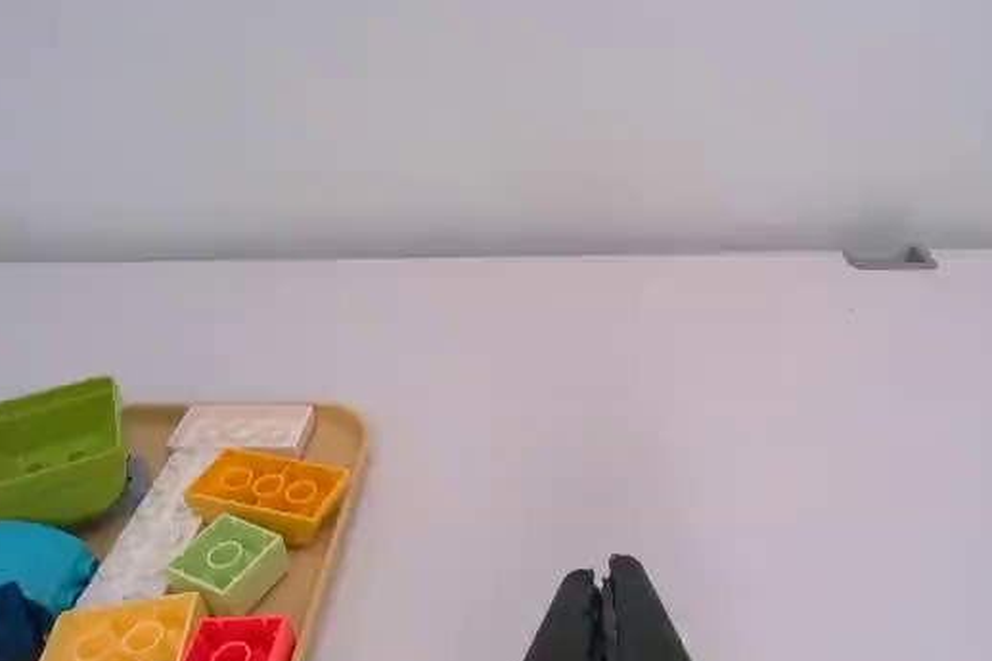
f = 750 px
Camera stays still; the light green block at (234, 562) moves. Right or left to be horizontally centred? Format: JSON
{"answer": "right"}
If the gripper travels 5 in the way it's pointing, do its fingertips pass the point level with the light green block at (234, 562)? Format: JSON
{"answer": false}
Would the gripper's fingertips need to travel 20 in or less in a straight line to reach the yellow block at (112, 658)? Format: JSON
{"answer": true}
